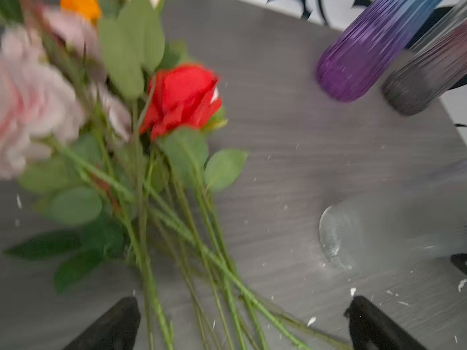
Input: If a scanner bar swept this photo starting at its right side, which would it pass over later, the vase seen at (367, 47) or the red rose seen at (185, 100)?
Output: the red rose
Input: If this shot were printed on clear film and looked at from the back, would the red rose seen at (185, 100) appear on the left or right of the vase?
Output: right
